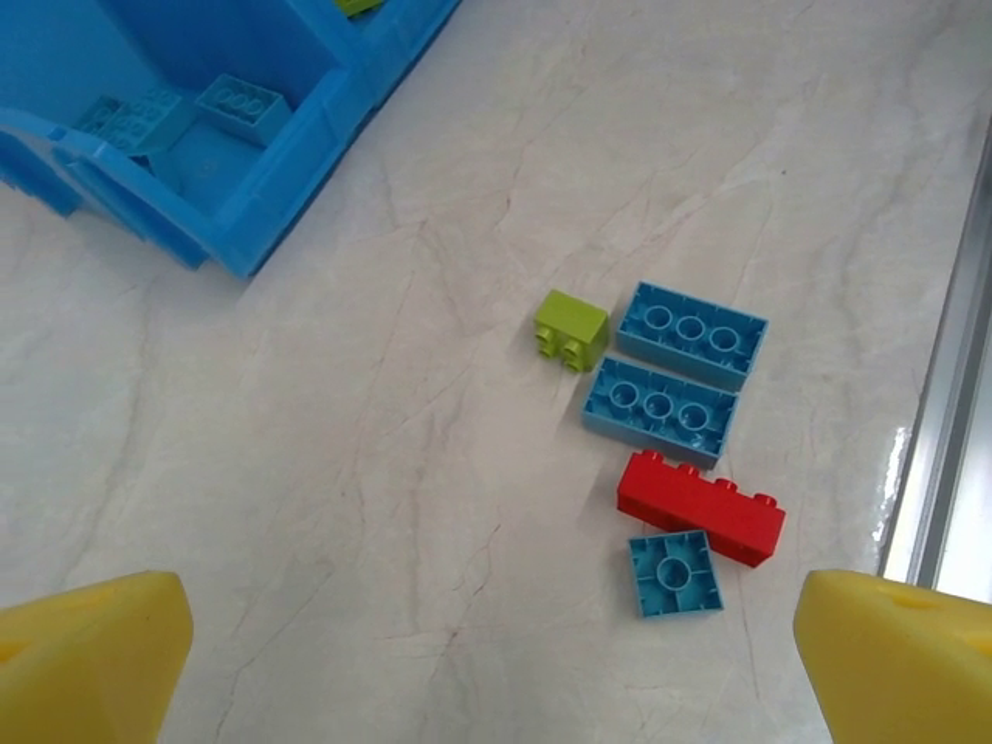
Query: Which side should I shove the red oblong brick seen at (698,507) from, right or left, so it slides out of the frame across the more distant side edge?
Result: Right.
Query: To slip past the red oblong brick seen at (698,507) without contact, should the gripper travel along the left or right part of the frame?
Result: Left.
